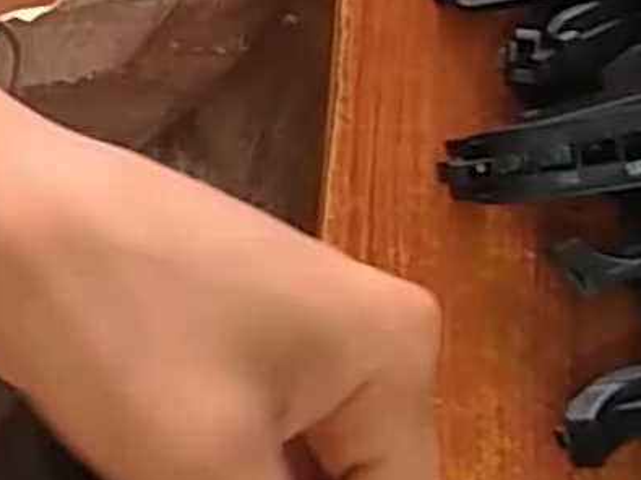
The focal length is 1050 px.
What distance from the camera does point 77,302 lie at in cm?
16.1

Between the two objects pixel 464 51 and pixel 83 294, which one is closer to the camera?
pixel 83 294

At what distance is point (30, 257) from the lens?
0.163 metres

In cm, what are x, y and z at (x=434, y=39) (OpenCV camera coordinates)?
(3.0, -5.3, 28.3)

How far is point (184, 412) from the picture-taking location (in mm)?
156

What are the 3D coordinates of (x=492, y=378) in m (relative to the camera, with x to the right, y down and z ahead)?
(0.042, 0.034, 0.263)

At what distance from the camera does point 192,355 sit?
0.159m

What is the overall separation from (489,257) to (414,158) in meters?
0.032

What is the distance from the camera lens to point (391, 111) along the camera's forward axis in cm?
27.8

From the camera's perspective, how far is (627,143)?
0.253 m

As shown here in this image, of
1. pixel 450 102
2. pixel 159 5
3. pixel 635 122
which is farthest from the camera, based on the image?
pixel 159 5

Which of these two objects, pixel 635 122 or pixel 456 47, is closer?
pixel 635 122

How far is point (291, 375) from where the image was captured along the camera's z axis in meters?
0.171

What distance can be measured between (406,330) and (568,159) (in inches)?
3.77

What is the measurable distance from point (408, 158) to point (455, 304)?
3.9 cm

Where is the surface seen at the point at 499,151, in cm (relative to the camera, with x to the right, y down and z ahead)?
(4.3, -2.1, 25.8)

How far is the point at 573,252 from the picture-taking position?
0.257 metres

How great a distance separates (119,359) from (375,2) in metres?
0.158

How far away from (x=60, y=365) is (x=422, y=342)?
0.195 feet

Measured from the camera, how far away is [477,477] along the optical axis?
25.7 centimetres

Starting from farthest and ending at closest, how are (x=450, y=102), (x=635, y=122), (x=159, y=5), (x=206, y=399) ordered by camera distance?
(x=159, y=5) > (x=450, y=102) > (x=635, y=122) > (x=206, y=399)

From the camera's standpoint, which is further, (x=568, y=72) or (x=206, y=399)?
(x=568, y=72)
